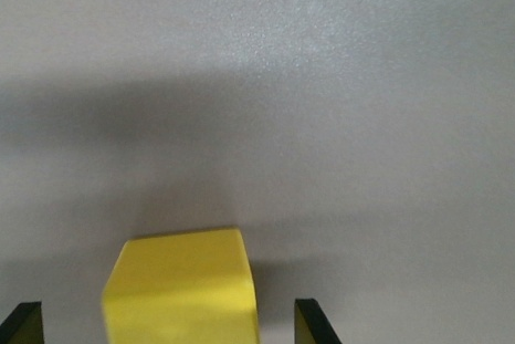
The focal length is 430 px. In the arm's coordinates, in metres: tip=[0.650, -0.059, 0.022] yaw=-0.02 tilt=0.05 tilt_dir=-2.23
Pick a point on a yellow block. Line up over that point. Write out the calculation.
Yellow block: pixel (187, 332)
Going straight down, the gripper lands at: (169, 307)
Offset right in the image ≈ 0.008 m
Offset up in the image ≈ 0.006 m (measured in the arm's xy plane; from this camera angle, the point appears below the landing spot)
Image right, in the arm's axes = (cos(yaw), sin(yaw)) = (cos(-0.02), sin(-0.02)) = (1.000, -0.020)
Image up, in the arm's axes = (-sin(yaw), cos(yaw)) = (0.020, 1.000)
Move = offset right × image right + offset up × image up = 0.008 × (1.000, -0.020) + 0.006 × (0.020, 1.000) = (0.008, 0.006) m
Target = tip + move = (0.650, -0.059) + (0.008, 0.006) = (0.658, -0.053) m
Distance to move = √(0.008² + 0.006²) = 0.010 m
Lined up before moving (within 0.02 m)? 0.010 < 0.02, so yes
